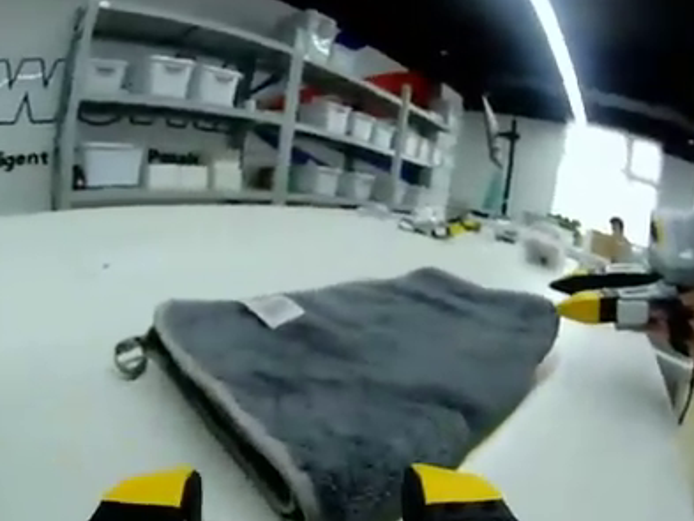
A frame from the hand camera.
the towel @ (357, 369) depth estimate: 203 mm
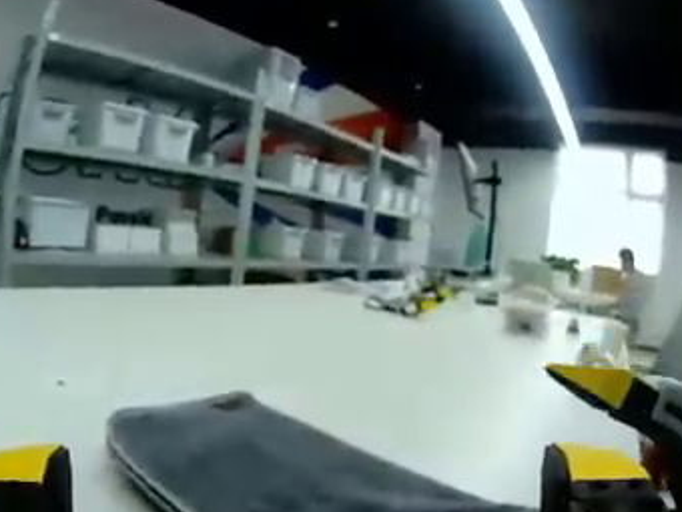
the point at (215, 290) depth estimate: 1219 mm
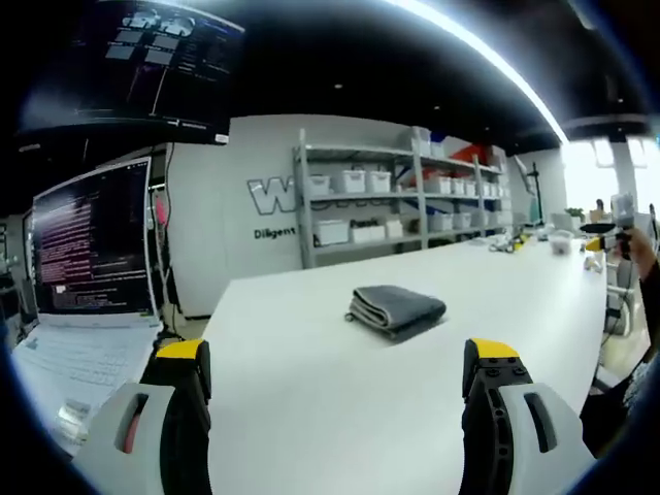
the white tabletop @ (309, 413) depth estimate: 235 mm
